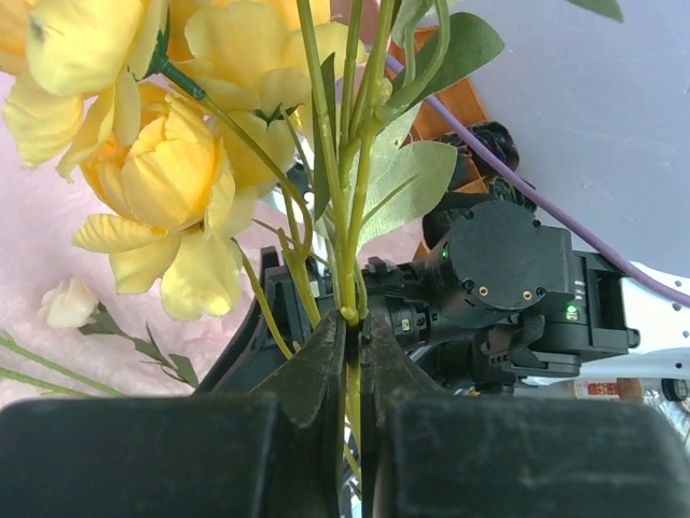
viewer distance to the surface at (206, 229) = 0.13 metres
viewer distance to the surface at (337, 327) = 0.12 metres
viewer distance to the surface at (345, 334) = 0.12 metres
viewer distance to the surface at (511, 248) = 0.22 metres
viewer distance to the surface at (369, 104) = 0.11 metres
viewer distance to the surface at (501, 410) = 0.03 metres
